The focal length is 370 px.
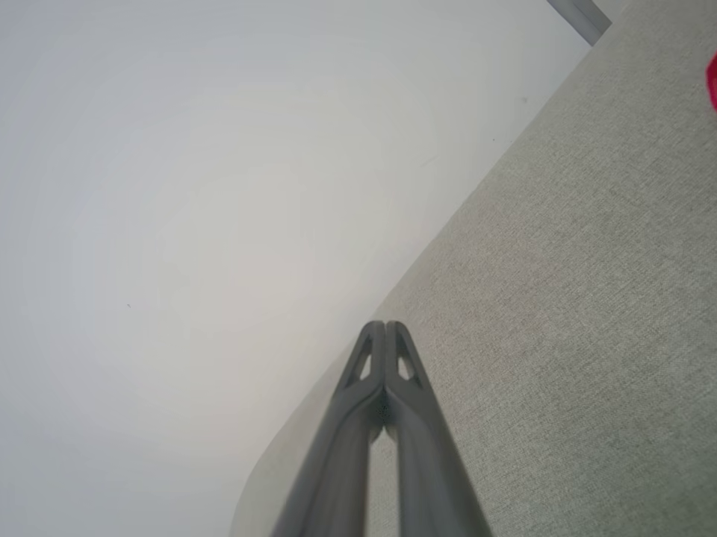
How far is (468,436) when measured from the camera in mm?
227

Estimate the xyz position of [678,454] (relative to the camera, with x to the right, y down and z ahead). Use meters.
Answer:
(0.122, 0.072, 0.129)

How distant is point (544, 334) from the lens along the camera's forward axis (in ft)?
0.688

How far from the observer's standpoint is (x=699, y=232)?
155 millimetres

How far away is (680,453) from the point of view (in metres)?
0.129

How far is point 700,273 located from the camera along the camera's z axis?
0.485ft

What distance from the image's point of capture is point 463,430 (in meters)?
0.232

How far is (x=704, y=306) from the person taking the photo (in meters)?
0.141

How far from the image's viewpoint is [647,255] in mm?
173

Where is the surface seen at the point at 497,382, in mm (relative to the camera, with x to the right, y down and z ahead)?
(87, 72, 226)

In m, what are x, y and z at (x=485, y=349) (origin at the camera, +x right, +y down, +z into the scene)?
(0.088, 0.057, 0.249)

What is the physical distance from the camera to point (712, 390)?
5.02 inches
